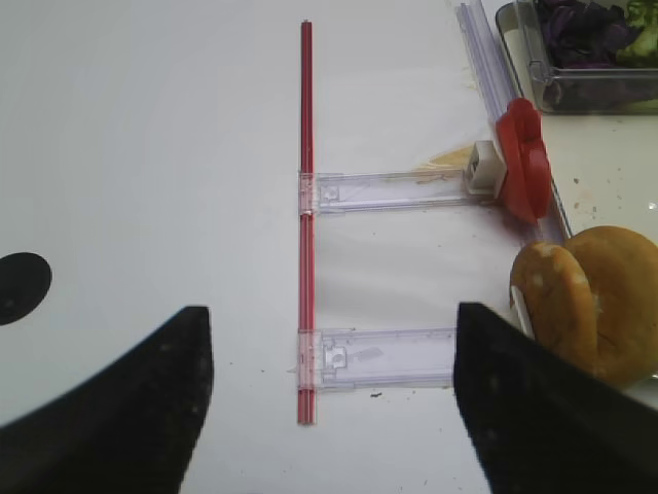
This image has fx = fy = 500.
Distance from the fingertips to the bun halves at x=591, y=304: 17.9 cm.
